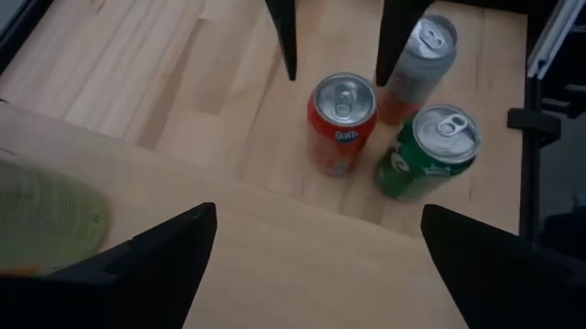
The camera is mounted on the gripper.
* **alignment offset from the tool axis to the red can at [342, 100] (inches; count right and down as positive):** (1.2, -0.9)
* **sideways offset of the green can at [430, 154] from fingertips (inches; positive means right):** 3.8
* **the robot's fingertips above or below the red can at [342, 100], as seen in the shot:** below
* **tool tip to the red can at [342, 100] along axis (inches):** 6.4
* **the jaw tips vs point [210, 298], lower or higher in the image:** higher
